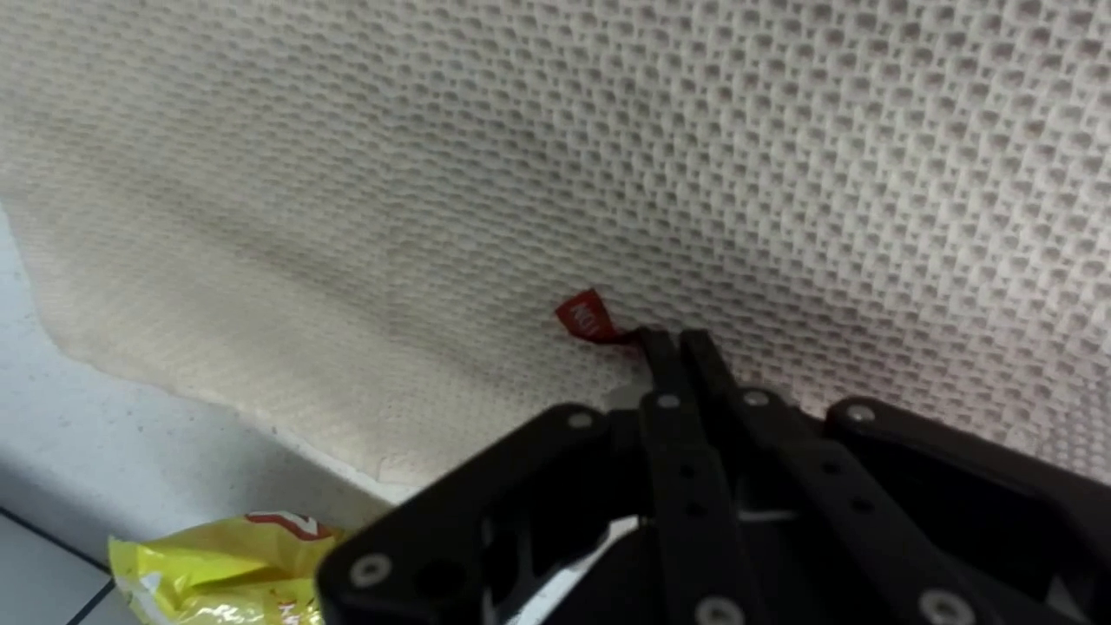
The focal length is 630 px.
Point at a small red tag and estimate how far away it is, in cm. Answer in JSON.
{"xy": [584, 318], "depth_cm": 18.2}
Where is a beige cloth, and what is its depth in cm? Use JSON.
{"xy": [325, 183], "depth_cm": 18.5}
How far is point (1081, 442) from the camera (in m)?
0.15
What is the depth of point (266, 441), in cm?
27.2
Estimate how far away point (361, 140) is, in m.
0.17
